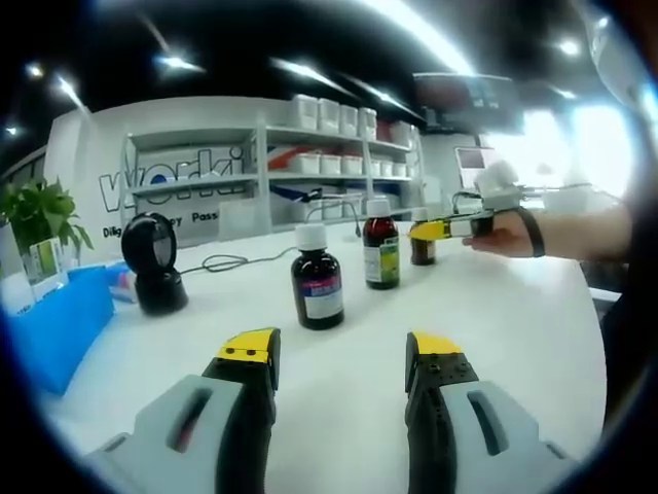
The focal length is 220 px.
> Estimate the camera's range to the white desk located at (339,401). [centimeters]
about 12.1 cm
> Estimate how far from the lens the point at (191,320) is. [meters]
about 0.231 m
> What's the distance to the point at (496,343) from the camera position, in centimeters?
about 14.1 cm
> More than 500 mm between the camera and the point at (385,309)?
no
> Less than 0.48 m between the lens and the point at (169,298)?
yes
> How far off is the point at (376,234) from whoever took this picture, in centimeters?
about 28.4 cm
